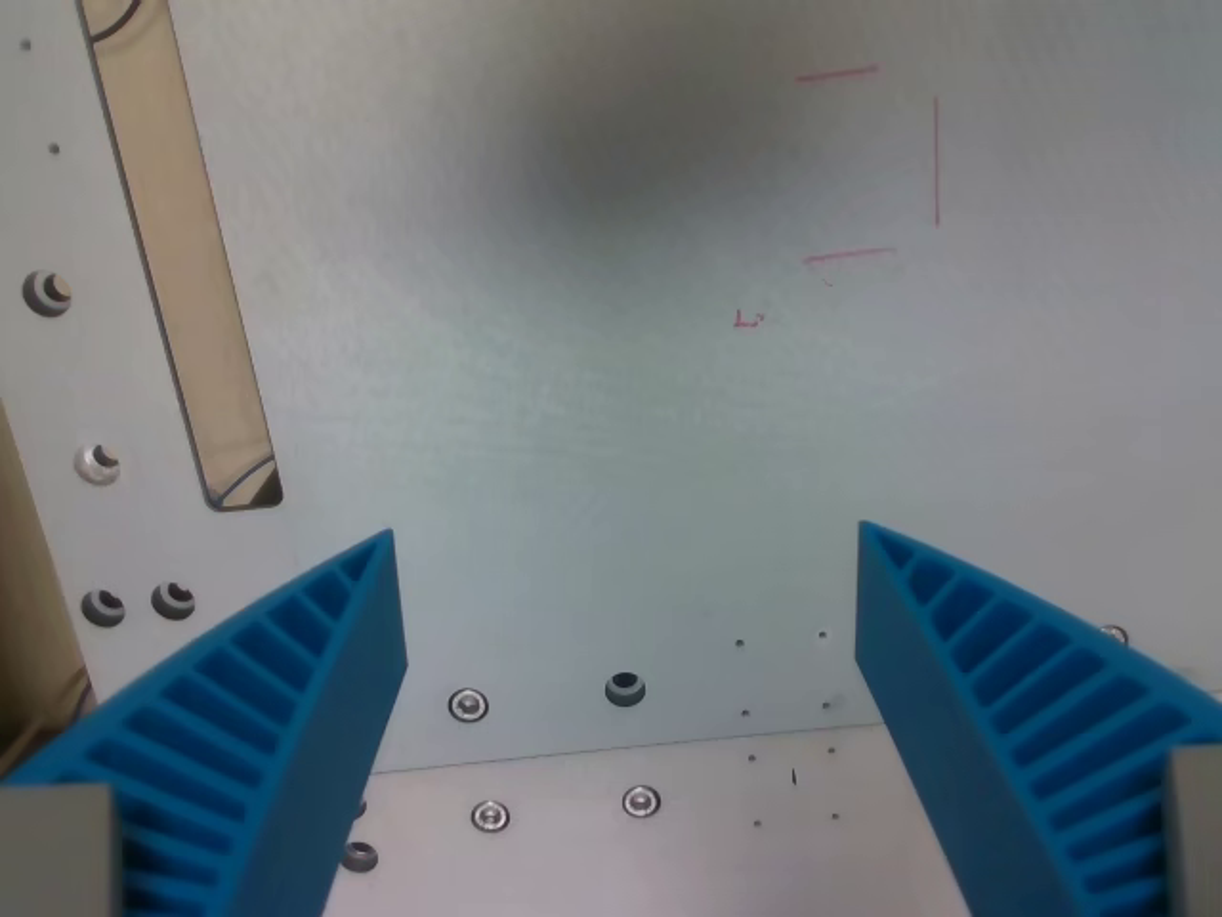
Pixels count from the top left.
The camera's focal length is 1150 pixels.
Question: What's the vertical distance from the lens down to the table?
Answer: 17.3 inches.

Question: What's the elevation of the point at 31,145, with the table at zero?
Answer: 0.0 inches.

